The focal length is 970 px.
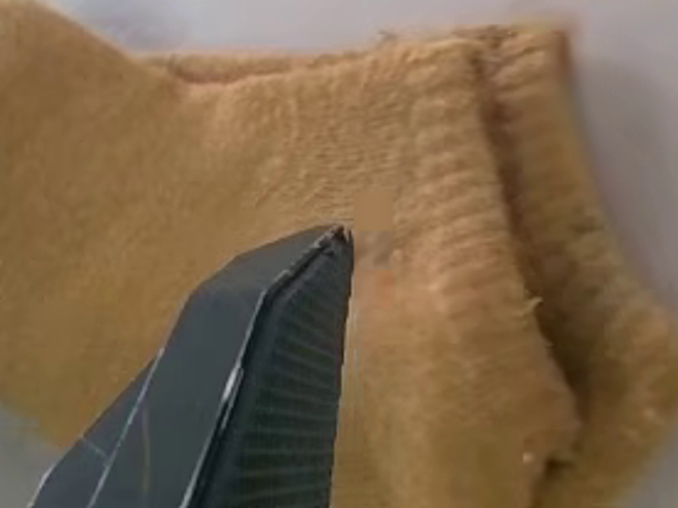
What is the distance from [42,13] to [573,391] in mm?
132

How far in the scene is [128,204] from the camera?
193mm

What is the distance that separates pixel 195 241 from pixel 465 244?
0.193 feet

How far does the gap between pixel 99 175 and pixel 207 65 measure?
0.03 meters

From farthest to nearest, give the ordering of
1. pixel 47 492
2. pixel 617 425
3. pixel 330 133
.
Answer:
pixel 330 133 > pixel 617 425 > pixel 47 492

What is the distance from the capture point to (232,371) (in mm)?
73

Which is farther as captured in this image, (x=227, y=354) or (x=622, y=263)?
(x=622, y=263)

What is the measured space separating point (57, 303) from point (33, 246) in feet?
0.04

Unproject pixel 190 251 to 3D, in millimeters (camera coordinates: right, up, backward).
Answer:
(-27, 1, -187)

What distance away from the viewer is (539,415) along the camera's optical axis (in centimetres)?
13.7

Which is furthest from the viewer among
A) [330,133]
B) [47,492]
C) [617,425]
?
[330,133]

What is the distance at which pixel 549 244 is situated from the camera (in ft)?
0.49

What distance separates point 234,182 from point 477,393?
0.224 feet

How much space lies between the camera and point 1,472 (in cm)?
23.3

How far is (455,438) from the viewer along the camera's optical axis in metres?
0.14

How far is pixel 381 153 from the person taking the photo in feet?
0.55

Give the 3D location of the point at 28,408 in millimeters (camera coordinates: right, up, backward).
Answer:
(-56, -28, -195)

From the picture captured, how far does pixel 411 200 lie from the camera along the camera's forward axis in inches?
6.33

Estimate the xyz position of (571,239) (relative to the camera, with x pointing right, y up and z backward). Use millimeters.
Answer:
(36, 2, -149)

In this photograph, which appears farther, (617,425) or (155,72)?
(155,72)

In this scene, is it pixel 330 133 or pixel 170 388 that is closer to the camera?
pixel 170 388

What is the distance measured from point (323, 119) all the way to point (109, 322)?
5.6 cm

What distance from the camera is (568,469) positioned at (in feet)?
0.46
